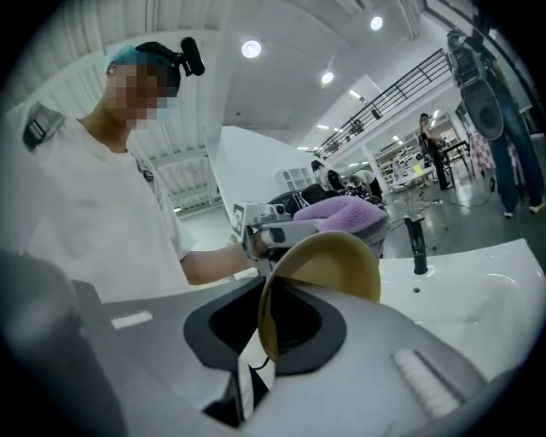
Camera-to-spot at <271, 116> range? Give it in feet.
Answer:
16.6
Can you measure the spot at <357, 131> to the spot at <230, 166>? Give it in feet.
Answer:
18.1
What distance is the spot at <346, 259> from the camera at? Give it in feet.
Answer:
0.4
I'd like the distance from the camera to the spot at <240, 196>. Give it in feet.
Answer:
5.9
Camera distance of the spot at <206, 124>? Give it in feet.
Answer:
5.2
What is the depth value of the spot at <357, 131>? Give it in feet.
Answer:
13.8
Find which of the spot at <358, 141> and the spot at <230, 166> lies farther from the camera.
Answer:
spot at <358, 141>
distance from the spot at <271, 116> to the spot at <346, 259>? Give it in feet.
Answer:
21.9
